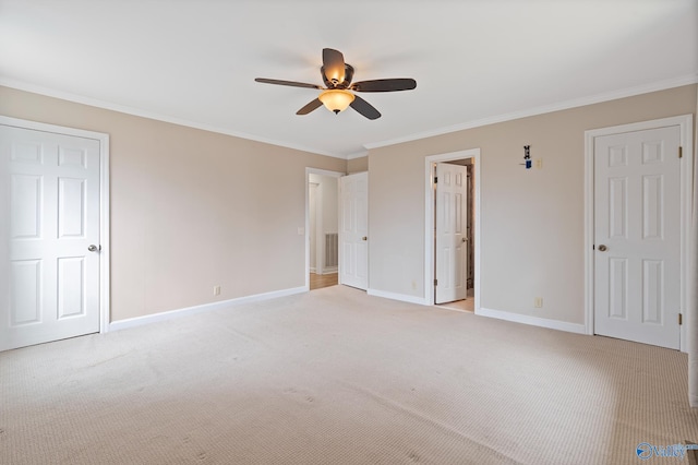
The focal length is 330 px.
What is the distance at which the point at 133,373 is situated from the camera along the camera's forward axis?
105 inches

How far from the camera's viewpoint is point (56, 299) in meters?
3.35

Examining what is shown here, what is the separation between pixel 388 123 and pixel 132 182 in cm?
321

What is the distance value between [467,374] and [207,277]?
3.46m

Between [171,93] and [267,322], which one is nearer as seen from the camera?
[171,93]

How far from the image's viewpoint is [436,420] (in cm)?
204

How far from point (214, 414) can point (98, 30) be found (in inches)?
105

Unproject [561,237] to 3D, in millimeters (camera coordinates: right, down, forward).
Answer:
(2396, 55, 3711)

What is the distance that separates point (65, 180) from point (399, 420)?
153 inches

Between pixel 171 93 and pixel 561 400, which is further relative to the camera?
pixel 171 93

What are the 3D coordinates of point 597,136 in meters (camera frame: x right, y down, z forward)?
(2.62, -1.01, 3.47)

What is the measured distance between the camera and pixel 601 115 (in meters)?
3.44

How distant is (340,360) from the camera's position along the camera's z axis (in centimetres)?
292

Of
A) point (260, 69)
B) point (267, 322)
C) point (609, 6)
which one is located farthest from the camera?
point (267, 322)

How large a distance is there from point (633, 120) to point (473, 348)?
277cm

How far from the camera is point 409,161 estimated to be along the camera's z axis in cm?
505

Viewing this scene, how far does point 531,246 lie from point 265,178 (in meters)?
3.83

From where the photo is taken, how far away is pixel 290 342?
336 cm

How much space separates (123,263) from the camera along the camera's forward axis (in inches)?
148

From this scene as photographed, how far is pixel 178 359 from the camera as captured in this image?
294 centimetres

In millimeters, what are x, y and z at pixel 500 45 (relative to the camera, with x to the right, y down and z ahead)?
(1120, -1387, 2436)

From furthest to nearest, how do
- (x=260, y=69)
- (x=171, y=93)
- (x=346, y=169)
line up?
(x=346, y=169) → (x=171, y=93) → (x=260, y=69)

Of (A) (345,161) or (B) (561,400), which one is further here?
(A) (345,161)
